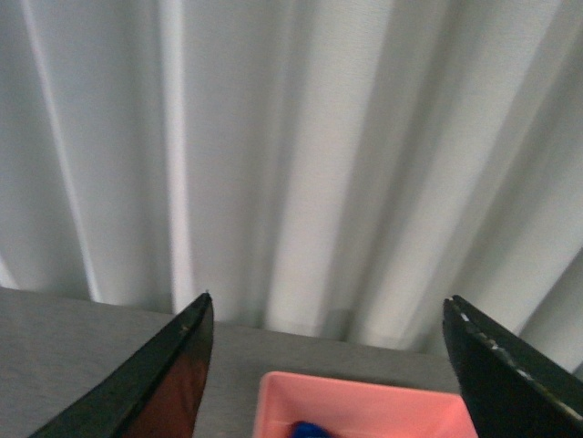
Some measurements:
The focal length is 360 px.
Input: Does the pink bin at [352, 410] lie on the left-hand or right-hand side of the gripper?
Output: right
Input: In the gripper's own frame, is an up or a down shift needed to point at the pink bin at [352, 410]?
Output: down
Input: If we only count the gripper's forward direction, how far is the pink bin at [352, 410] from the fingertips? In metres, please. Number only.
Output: 0.20
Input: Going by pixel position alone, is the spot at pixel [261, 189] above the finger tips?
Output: yes
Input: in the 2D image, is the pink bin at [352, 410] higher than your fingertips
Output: no
